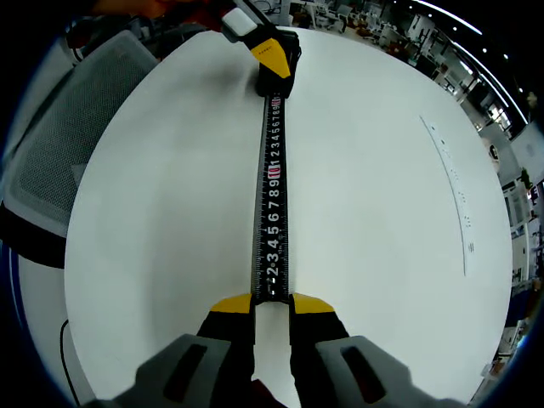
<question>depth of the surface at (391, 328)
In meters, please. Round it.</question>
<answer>About 0.12 meters.</answer>
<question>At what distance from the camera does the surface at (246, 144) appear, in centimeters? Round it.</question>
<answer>About 17 centimeters.</answer>
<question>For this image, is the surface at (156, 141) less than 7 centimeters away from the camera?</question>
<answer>Nope.</answer>
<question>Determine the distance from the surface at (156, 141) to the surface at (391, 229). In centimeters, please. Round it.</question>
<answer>About 27 centimeters.</answer>
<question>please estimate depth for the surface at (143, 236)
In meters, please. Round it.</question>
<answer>About 0.13 meters.</answer>
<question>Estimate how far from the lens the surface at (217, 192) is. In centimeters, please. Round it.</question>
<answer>About 15 centimeters.</answer>
